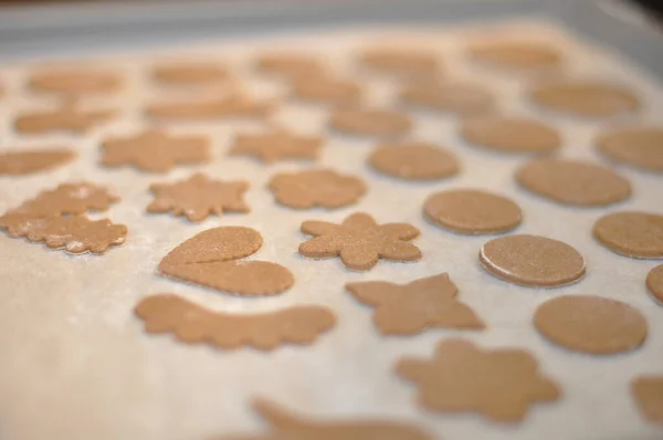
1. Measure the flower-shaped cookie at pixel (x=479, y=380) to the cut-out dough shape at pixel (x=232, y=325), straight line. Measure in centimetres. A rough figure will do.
It comes to 10 cm.
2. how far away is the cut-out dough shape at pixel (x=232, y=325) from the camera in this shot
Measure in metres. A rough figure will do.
0.46 m from the camera.
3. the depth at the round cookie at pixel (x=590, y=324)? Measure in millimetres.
Estimated at 463 mm.
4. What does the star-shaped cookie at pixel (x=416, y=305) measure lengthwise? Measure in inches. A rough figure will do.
It's about 2 in long.
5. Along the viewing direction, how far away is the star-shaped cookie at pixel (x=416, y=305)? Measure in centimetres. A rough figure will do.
It's roughly 47 cm from the lens.
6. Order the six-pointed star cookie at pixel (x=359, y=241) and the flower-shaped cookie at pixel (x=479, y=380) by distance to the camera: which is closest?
The flower-shaped cookie, by the look of it.
